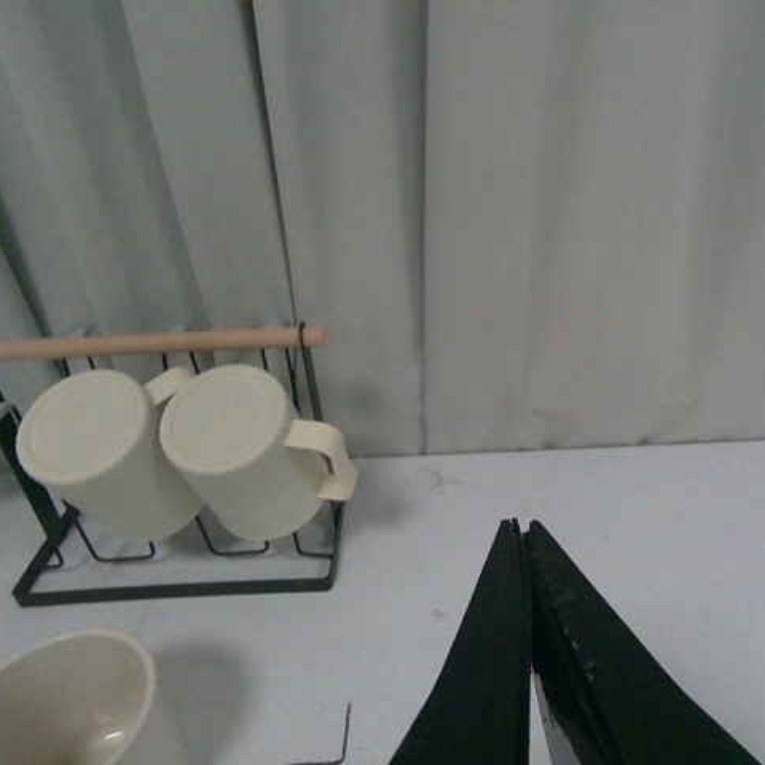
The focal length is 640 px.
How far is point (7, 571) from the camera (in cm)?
48.4
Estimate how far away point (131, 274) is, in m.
0.454
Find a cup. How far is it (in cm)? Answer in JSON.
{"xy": [236, 439], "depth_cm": 35.8}
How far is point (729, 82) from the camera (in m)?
0.386
